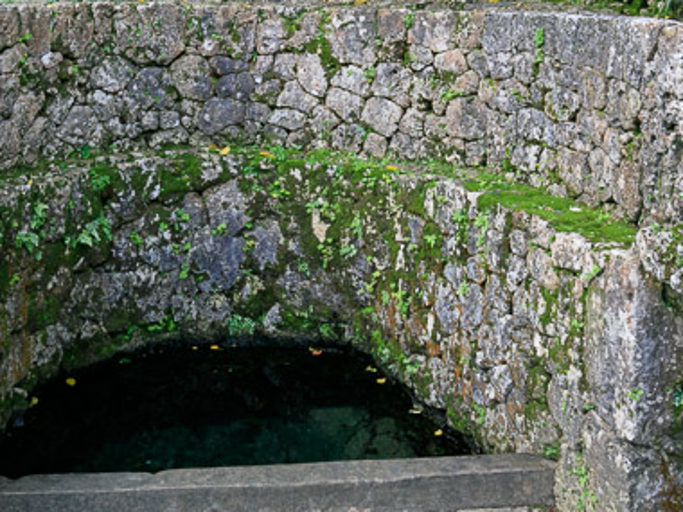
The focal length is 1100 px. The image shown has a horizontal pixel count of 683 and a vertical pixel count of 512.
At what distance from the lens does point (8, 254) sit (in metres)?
4.67

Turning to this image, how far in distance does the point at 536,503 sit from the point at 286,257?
2.05m

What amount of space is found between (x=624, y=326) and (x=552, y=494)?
0.90m

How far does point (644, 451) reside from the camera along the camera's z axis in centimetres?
372

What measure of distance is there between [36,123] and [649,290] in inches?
120

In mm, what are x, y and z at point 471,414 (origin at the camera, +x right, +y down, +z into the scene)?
(553, 682, 4866)

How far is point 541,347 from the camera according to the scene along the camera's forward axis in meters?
4.30

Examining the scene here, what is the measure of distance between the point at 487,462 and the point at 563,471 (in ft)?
0.96

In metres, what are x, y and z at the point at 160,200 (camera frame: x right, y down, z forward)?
(-0.95, -0.29, 5.66)

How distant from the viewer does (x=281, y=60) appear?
19.1ft

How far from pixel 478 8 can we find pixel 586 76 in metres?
1.14

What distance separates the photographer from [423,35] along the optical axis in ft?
17.9

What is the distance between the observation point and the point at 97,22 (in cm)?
554

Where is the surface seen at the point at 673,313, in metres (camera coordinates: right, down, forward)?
(1.05, 0.18, 3.66)

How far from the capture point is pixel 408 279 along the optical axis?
5.31m

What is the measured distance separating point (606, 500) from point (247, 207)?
2603 millimetres

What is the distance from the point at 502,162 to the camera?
16.7 feet

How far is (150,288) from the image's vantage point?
5.71m
